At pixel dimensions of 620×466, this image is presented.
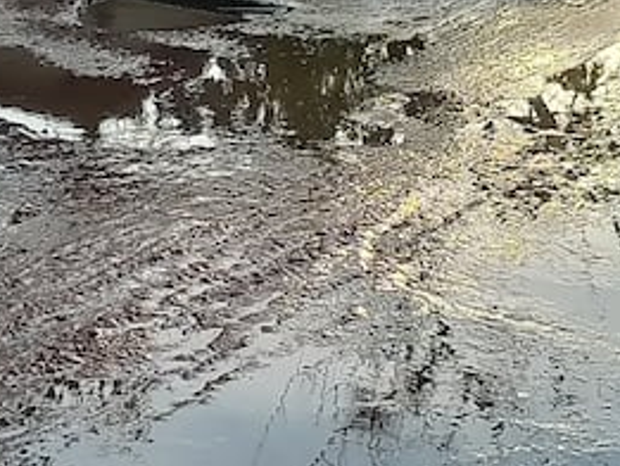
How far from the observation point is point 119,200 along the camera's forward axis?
5759mm

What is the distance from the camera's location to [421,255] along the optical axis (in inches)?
216

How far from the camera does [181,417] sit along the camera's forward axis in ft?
14.9

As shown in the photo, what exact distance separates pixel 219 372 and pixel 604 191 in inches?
69.7

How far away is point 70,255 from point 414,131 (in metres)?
1.55

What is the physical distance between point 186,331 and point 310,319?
338 millimetres

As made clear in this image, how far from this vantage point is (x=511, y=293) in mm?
5255

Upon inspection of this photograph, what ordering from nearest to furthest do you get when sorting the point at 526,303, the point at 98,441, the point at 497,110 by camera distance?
the point at 98,441 < the point at 526,303 < the point at 497,110

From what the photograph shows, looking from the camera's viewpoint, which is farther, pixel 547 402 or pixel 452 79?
pixel 452 79

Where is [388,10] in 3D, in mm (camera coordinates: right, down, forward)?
(321, -911, 7808)

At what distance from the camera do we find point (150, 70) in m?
6.92

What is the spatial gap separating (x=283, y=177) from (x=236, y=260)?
690 millimetres

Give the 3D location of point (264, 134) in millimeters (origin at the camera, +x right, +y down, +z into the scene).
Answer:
(-151, -330, 6378)

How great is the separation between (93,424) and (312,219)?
55.8 inches

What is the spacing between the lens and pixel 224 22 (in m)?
7.54

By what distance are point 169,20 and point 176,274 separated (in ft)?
8.10

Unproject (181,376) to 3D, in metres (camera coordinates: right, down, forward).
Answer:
(-0.32, 0.36, 4.72)

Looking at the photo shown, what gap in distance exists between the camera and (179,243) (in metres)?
5.48

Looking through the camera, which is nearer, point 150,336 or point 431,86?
point 150,336

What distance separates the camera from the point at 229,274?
5.30 m

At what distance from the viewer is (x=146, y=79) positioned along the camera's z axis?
6810 mm

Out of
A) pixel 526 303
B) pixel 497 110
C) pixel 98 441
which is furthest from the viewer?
pixel 497 110
